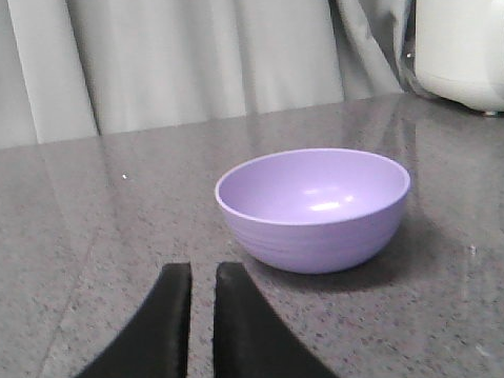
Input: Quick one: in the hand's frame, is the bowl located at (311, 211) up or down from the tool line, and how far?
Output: Shift 10.8 cm down.
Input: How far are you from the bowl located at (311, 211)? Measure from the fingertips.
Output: I estimate 30.6 cm.
